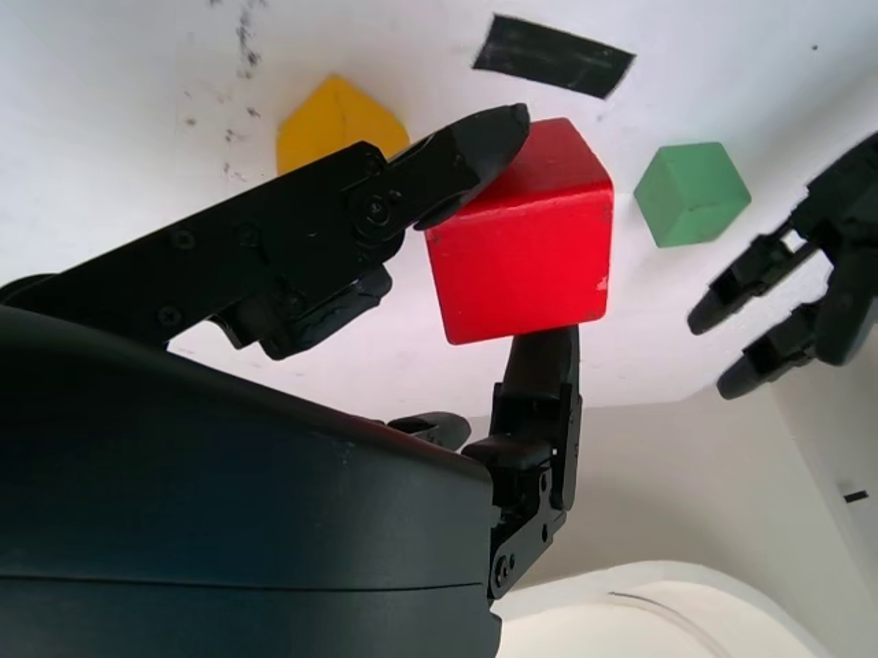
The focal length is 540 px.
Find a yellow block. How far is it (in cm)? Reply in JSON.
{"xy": [339, 117], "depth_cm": 23.6}
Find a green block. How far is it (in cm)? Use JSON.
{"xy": [690, 192], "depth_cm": 33.1}
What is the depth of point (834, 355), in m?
0.26
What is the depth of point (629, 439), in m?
1.40
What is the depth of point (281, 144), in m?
0.27
